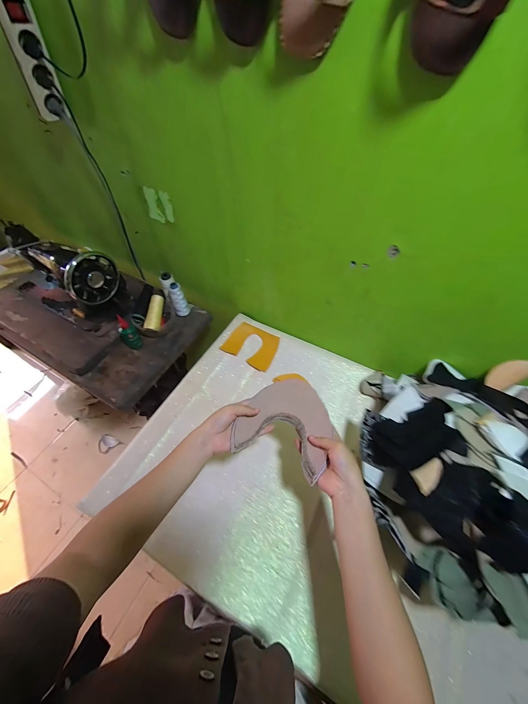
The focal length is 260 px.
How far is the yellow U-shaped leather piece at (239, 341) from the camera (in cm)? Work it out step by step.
Edges: (230, 333), (274, 357)
Actual size ≈ 14.5 cm
Size in the image = √((274 - 230)² + (357 - 333)²) = 50 px
Depth = focal length · actual size / size in the image = 260 · 14.5 / 50 = 75.4 cm
